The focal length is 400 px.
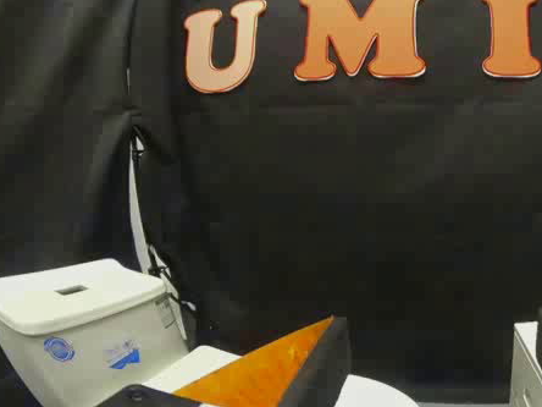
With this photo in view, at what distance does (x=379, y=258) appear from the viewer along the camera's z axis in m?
1.111

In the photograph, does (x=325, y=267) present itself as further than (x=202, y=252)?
No

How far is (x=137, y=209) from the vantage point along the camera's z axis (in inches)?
62.86

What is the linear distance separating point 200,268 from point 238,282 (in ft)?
0.588

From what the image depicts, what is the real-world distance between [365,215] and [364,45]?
55.5 centimetres

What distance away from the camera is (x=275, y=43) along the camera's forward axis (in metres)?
1.170

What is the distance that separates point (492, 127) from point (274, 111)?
0.644m

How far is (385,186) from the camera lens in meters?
1.065

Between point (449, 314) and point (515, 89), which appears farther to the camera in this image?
point (449, 314)

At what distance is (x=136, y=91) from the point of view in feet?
4.880

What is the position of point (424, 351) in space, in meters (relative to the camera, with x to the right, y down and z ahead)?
(0.428, 0.542, 1.114)

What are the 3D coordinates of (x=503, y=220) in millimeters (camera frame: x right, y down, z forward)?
(608, 64, 932)

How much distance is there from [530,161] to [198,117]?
1068mm

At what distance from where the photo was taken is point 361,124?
1069 mm

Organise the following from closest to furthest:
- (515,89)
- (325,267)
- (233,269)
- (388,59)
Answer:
(515,89), (388,59), (325,267), (233,269)

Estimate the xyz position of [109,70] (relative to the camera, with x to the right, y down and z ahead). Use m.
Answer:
(-0.687, -0.531, 1.407)

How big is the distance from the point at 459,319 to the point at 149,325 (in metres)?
0.864

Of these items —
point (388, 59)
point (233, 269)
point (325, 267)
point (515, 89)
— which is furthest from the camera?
point (233, 269)

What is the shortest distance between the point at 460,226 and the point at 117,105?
1.327m

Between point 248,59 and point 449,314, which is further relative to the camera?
point 248,59

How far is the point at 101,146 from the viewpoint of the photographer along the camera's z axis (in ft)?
4.622

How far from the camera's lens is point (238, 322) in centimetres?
145.7

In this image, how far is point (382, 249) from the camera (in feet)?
3.612
